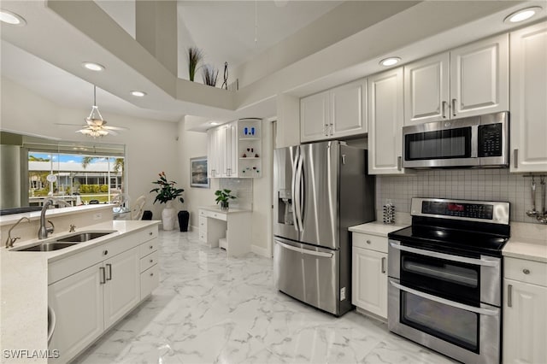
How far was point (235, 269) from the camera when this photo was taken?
13.5 feet

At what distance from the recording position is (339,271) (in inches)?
103

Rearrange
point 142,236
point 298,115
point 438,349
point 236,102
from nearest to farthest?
point 438,349, point 142,236, point 298,115, point 236,102

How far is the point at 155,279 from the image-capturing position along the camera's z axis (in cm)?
312

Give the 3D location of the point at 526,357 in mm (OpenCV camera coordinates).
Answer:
(1644, 1143, 1705)

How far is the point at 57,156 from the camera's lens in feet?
20.0

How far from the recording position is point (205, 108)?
3.98 meters

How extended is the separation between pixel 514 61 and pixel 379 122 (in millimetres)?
1031

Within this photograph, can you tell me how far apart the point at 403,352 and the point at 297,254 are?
1.28m

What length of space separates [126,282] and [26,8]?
7.36 ft

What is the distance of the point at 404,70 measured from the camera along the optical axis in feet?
7.98

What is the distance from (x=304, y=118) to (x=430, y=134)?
1485 millimetres

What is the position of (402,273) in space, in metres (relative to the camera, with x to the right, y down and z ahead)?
(1.12, 0.79, 2.26)

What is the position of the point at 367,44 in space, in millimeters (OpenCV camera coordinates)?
(863, -1254, 2395)

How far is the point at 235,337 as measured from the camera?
7.72 feet

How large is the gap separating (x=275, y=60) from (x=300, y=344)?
11.6ft

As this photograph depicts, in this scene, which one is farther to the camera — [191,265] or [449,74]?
[191,265]

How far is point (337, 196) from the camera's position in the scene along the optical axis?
101 inches

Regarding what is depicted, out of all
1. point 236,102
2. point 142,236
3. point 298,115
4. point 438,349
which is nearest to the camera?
point 438,349

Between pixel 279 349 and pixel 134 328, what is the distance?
1407mm

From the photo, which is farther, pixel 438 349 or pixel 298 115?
pixel 298 115

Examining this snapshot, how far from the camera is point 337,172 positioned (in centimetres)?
256

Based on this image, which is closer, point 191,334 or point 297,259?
point 191,334
